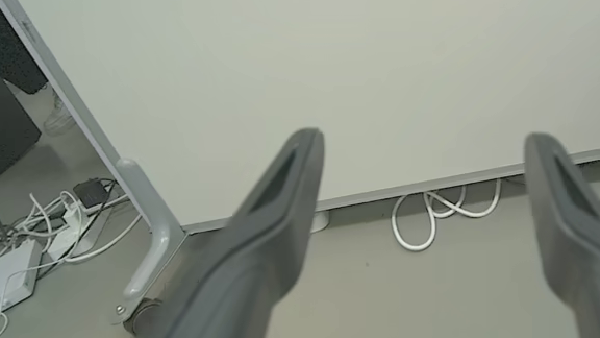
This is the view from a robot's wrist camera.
[request] Order point (x=476, y=79) and point (x=106, y=53) by distance to the camera: which is closest?
A) point (x=476, y=79) B) point (x=106, y=53)
[reply] A)
[request] Which one is deeper in the image, point (x=245, y=121) or point (x=32, y=321)?
A) point (x=32, y=321) B) point (x=245, y=121)
[reply] A)
[request] 73 centimetres — is point (x=98, y=329) closer than that to the camera?
A) No B) Yes
[reply] A)
